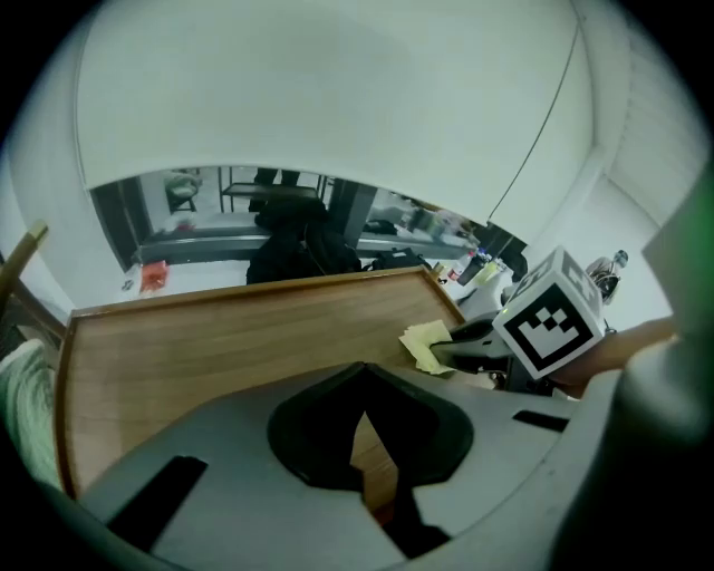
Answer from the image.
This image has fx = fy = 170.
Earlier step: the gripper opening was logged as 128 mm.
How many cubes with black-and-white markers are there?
There is one cube with black-and-white markers.
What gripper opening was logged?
The logged gripper opening was 128 mm.
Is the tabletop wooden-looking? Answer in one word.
Yes
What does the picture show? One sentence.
A wide-angle gripper view shows a wooden tabletop with a raised edge, a second gripper with a marker cube holding something yellow, and a pale blind over a window behind.
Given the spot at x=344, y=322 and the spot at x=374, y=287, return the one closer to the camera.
spot at x=344, y=322
